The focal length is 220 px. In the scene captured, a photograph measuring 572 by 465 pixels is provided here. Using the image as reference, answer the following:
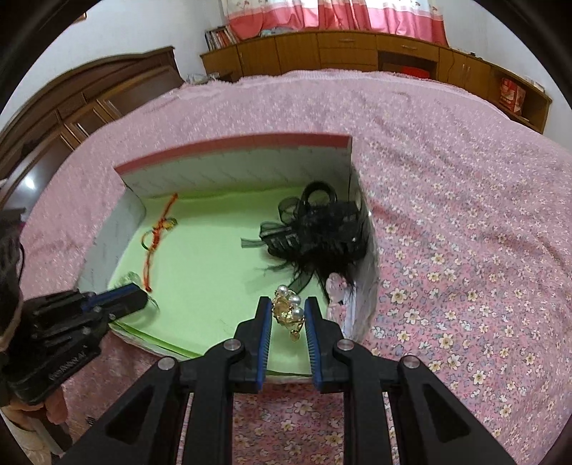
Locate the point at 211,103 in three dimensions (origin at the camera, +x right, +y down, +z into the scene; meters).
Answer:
(-0.216, -0.409, 0.499)

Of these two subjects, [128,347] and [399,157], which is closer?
[128,347]

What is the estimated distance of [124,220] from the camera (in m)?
0.23

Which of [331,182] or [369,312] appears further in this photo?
[331,182]

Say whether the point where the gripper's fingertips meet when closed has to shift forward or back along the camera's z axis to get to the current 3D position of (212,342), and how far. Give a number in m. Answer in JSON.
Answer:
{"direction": "forward", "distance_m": 0.026}

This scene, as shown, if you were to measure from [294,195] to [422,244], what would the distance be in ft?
0.41

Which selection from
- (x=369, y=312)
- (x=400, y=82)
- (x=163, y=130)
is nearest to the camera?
(x=369, y=312)

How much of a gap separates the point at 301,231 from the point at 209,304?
0.10 meters

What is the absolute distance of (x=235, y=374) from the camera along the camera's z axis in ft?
0.22

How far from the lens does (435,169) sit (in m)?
0.21

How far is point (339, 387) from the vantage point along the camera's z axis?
6.4 centimetres

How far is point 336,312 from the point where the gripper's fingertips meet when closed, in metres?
0.04

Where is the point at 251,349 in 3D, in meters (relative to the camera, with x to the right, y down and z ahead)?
(-0.014, 0.039, 0.078)

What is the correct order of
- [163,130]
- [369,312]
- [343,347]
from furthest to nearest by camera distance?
[163,130] > [369,312] > [343,347]

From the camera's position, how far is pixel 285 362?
140 mm

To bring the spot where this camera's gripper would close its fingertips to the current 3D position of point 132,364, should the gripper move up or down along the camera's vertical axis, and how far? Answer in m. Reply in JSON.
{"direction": "down", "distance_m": 0.074}

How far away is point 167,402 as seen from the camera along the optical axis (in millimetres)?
47

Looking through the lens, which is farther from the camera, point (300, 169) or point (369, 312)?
point (300, 169)

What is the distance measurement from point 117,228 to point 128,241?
26mm

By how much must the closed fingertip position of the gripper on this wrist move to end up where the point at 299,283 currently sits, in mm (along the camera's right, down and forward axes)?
(9, -8, 45)

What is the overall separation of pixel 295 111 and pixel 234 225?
271 millimetres

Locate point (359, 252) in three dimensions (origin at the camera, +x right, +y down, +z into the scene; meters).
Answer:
(0.052, 0.003, 0.152)

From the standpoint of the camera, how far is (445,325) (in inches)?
4.79

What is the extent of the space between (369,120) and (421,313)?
0.29 meters

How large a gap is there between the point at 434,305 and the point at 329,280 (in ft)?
0.28

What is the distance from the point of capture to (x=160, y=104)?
0.74m

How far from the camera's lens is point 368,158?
0.24 metres
